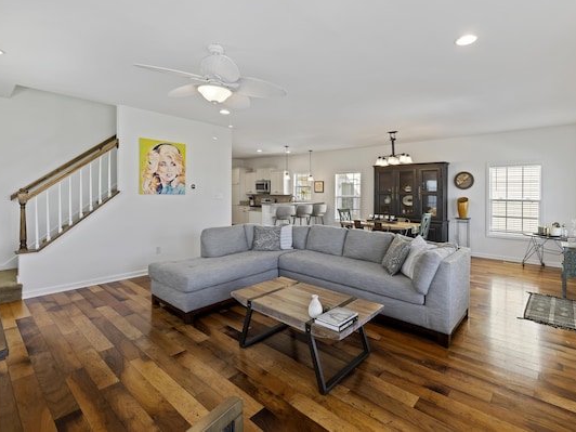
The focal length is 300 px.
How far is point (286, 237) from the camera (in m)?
4.566
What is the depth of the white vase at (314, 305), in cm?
222.9
